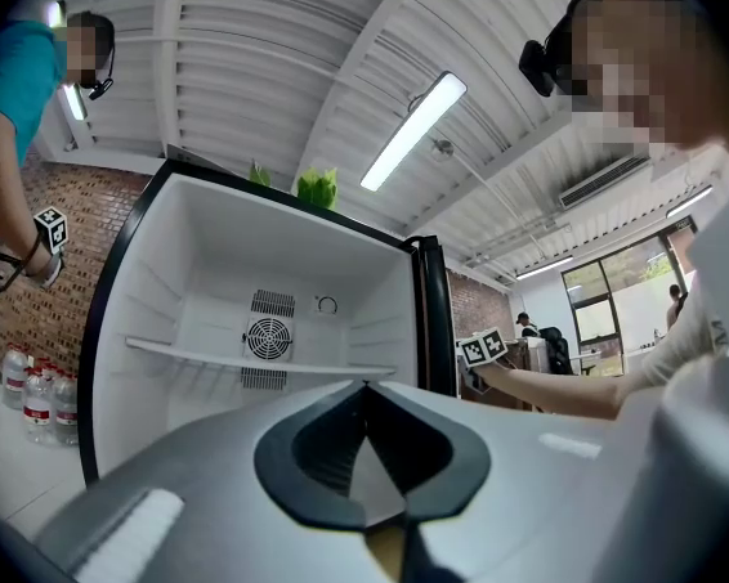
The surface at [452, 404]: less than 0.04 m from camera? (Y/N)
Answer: N
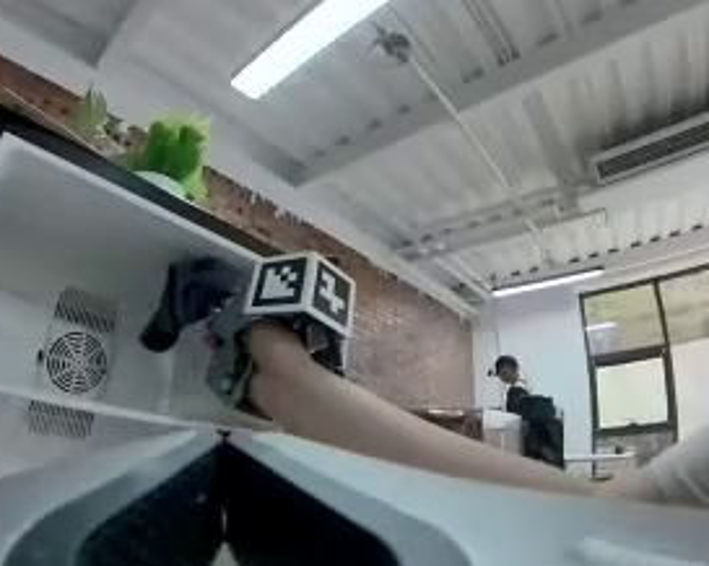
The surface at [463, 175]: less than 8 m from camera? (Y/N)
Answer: Y
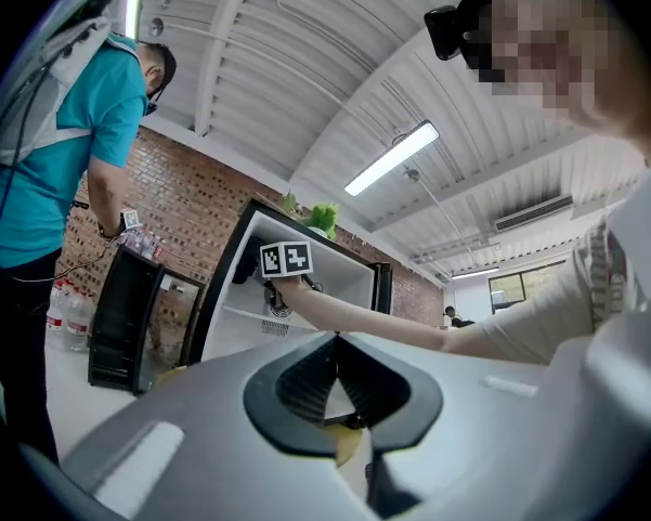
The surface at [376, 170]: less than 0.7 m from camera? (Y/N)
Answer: N
